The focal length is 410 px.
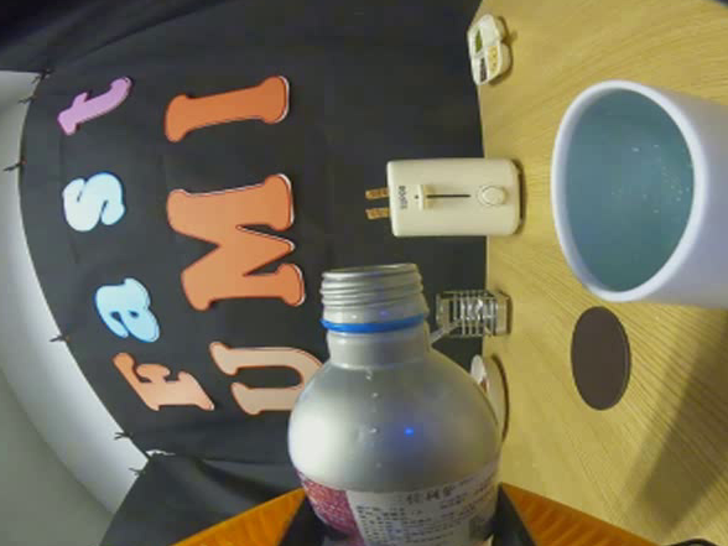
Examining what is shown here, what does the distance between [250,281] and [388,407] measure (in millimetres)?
890

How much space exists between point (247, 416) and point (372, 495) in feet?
4.145

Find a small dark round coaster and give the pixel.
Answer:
[599, 357]

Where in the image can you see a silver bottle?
(394, 432)

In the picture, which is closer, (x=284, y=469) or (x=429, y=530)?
(x=429, y=530)

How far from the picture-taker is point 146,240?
87.2 centimetres

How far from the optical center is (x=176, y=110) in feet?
2.368

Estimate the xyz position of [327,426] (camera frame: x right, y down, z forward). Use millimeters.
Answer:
(-10, 44, 95)

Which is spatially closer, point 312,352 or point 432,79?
point 432,79

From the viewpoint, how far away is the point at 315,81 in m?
0.709

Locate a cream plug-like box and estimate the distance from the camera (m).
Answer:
[455, 197], 0.499 m

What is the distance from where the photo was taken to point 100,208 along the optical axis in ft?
2.687

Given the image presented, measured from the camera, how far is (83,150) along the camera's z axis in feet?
2.430

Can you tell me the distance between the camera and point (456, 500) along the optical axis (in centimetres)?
8.8

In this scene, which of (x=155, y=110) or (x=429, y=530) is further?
(x=155, y=110)

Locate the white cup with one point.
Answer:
(712, 203)

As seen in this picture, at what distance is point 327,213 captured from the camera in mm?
855

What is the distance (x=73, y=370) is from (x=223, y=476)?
72.9cm

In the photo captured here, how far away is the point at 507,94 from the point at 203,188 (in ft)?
2.104

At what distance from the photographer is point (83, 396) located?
120.3cm

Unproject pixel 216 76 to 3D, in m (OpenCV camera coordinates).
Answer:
(-0.297, -0.471, 0.690)
